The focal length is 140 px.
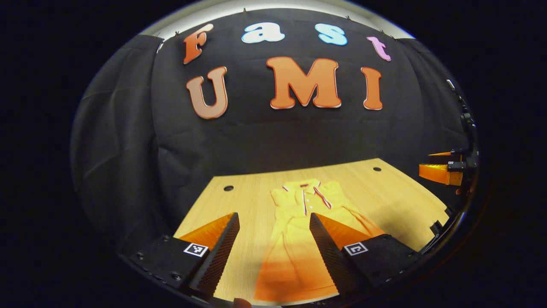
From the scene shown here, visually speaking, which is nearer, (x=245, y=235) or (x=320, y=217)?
(x=320, y=217)

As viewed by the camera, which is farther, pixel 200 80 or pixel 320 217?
pixel 200 80

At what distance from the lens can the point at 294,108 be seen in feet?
2.256

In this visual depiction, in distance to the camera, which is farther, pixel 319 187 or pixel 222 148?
pixel 222 148

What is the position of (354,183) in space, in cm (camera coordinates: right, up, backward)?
(42.6, -15.5, -61.4)

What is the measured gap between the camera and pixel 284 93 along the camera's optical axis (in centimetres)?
64.0

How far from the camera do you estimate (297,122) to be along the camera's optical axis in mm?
723

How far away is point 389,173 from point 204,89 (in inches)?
49.23

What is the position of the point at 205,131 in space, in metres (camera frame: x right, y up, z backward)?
(-0.398, 0.171, -0.719)

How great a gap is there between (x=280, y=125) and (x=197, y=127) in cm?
48.9

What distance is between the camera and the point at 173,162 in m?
0.760

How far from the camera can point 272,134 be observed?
75.5cm

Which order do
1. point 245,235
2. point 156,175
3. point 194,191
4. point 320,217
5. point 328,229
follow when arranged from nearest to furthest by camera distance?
point 328,229
point 320,217
point 245,235
point 156,175
point 194,191

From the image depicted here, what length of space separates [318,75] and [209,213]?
0.928 m

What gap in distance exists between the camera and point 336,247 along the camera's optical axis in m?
0.070

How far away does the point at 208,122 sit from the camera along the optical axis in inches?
27.45

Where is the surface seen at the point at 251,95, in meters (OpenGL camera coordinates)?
(-0.117, 0.371, -0.651)

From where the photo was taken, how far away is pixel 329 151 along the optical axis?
793 millimetres

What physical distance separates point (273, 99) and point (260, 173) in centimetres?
51.2

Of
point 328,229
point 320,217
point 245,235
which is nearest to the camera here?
point 328,229

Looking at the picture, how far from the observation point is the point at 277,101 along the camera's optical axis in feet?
2.170

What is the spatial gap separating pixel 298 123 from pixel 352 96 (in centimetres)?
38.2

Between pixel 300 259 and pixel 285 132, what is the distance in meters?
0.676
